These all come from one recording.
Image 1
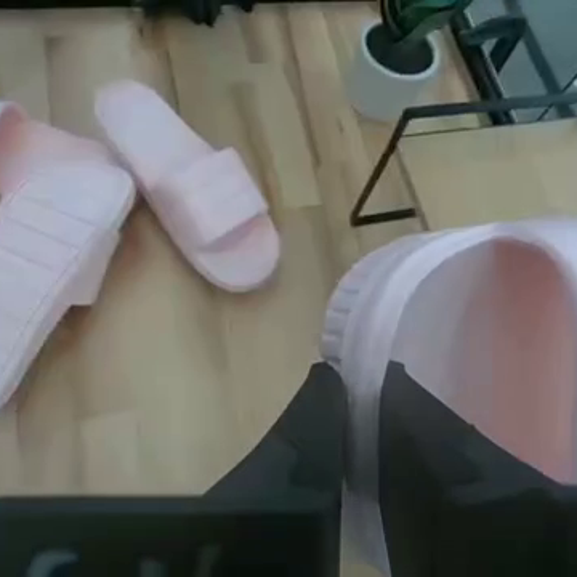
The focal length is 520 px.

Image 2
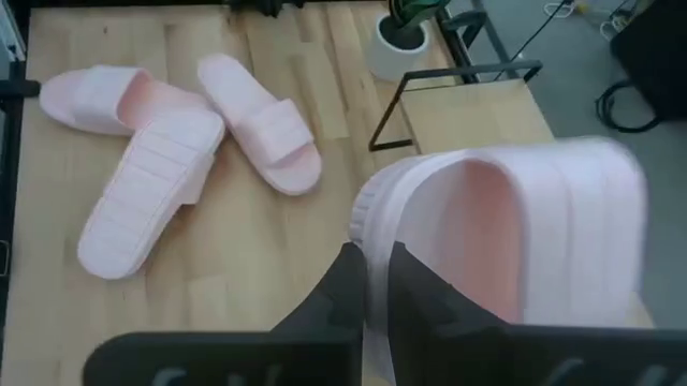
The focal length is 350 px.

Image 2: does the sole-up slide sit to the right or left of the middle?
left
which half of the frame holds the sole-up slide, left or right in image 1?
left
